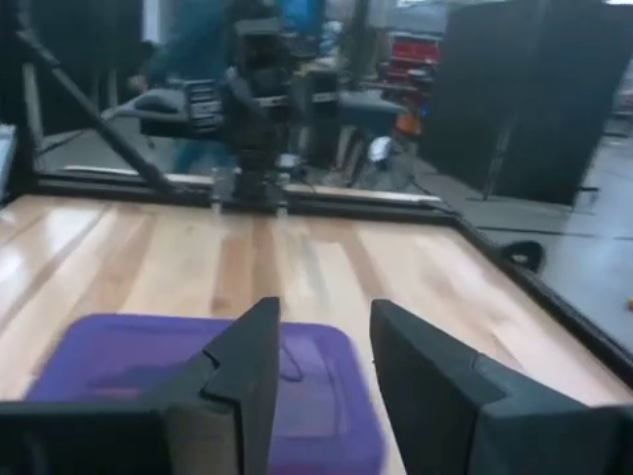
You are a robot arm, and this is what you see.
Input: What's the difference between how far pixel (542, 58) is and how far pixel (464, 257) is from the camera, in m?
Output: 2.84 m
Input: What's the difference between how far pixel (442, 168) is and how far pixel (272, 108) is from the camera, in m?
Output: 3.92 m
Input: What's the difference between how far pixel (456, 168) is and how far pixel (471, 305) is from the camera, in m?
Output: 3.70 m
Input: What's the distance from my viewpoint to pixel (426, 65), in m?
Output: 4.49 m
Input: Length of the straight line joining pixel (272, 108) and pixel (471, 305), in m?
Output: 0.34 m
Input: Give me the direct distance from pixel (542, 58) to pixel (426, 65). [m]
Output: 1.24 m
